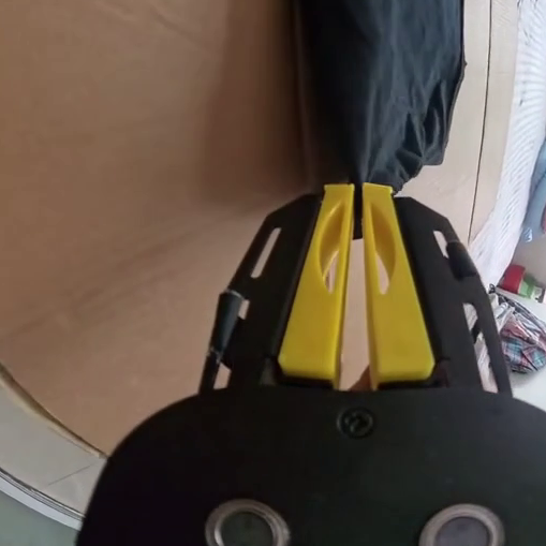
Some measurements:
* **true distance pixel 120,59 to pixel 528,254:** 368 cm
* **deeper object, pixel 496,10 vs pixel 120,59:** Pixel 496,10
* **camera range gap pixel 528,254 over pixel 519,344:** 46 cm
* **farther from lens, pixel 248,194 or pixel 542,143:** Pixel 542,143
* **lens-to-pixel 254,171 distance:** 24 cm
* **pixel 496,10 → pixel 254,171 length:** 78 cm
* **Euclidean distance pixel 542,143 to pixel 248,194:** 261 cm
